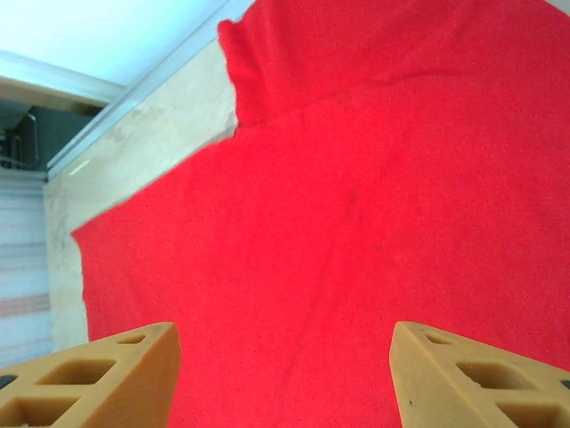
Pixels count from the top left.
Q: Distance of point <274, 162> from camera < 100 mm? Write 1 for yes and 0 for no.
A: 0
Q: Which is further into the scene, point <555, 248> or point <85, 202>? Tell me briefly.
A: Of the pair point <555, 248> and point <85, 202>, the one farther out is point <85, 202>.
Q: How far into the scene is point <447, 200>, counting from the camera? Tell me briefly.
A: Looking through the camera, point <447, 200> is about 211 mm away.
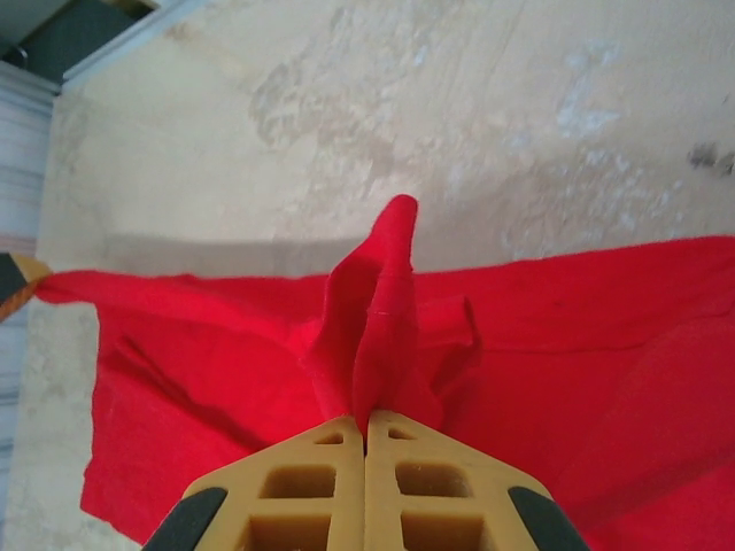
Q: Distance of point <602, 355> from camera < 90 mm? Write 1 for yes and 0 for no.
A: 0
Q: Which is further into the scene, point <602, 397> or point <69, 164>? Tell me briefly.
A: Of the pair point <602, 397> and point <69, 164>, the one farther out is point <69, 164>.
Q: How far into the scene is point <33, 397>, counting from the camera? Tell me briefly.
A: Looking through the camera, point <33, 397> is about 598 mm away.
